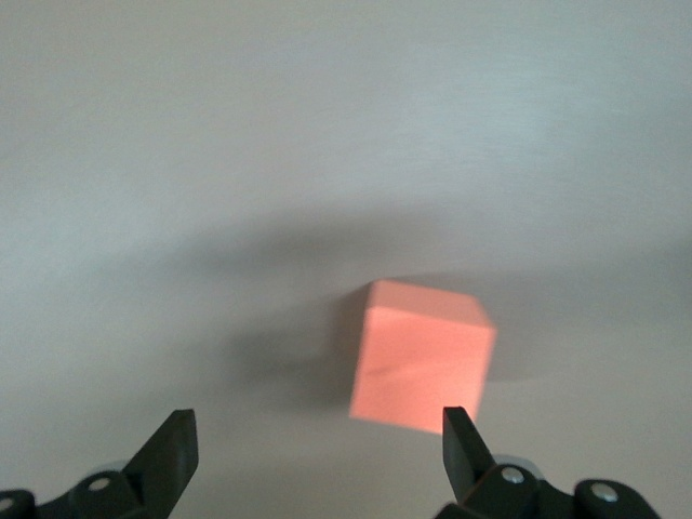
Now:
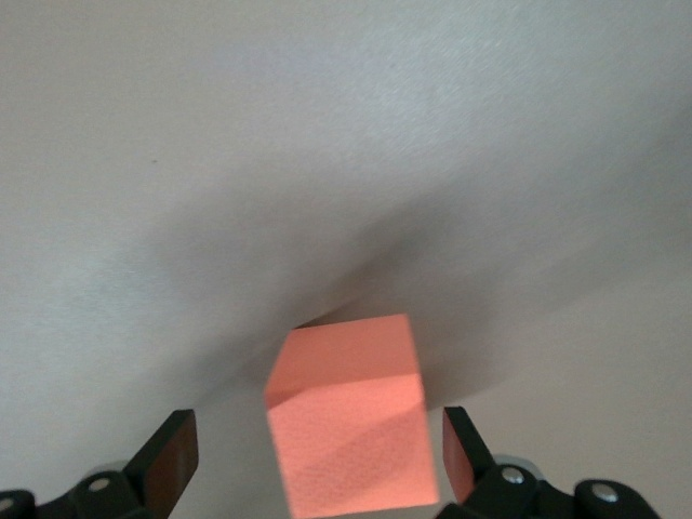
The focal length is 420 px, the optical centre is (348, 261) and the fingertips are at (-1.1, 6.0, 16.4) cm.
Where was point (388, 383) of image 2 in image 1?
[467, 330]
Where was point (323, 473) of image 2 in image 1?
[394, 382]
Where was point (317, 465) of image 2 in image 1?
[392, 372]
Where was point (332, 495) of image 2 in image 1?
[393, 404]
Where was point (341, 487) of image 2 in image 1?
[402, 399]
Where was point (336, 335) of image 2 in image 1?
[419, 291]
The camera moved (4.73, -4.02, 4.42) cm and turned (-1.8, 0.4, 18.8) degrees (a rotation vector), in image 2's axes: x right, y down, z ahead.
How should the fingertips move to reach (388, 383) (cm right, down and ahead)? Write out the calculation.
In image 1: (467, 330)
Lens distortion: small
Without the rotation = (467, 330) rotated by (1.8, -0.4, -18.8) degrees = (477, 275)
Shift in y = 275 - 383 = -108 px
Pixels from centre = 275 - 261 = 14 px
Depth = (focal length * move down - pixels from centre * move ahead) / shift = (420 * (-4.02) - 14 * 4.42) / (-108) = (-1688.4 - 61.88) / (-108) = -1750.28 / (-108) = 16.2 cm
Right of the camera = (x - centre x) * depth / focal length = (388 - 348) * 16.2 / 420 = 1.5 cm
Down from the camera = (y - centre y) * depth / focal length = (383 - 261) * 16.2 / 420 = 4.7 cm
Offset = (right, down, depth) - fingertips = (1.5, 4.7, 16.2) - (-1.1, 6.0, 16.4) = (2.6, -1.3, -0.2) cm
Between the fingers? maybe
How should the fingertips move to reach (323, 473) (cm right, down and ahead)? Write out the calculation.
In image 1: (394, 382)
Lens distortion: small
Without the rotation = (394, 382) rotated by (1.8, -0.4, -18.8) degrees = (425, 347)
Shift in y = 347 - 473 = -126 px
Pixels from centre = 347 - 261 = 86 px
Depth = (focal length * move down - pixels from centre * move ahead) / shift = (420 * (-4.02) - 86 * 4.42) / (-126) = (-1688.4 - 380.12) / (-126) = -2068.52 / (-126) = 16.4 cm
Right of the camera = (x - centre x) * depth / focal length = (323 - 348) * 16.4 / 420 = -1.0 cm
Down from the camera = (y - centre y) * depth / focal length = (473 - 261) * 16.4 / 420 = 8.3 cm
Offset = (right, down, depth) - fingertips = (-1.0, 8.3, 16.4) - (-1.1, 6.0, 16.4) = (0.1, 2.3, 0.0) cm
Between the fingers? no
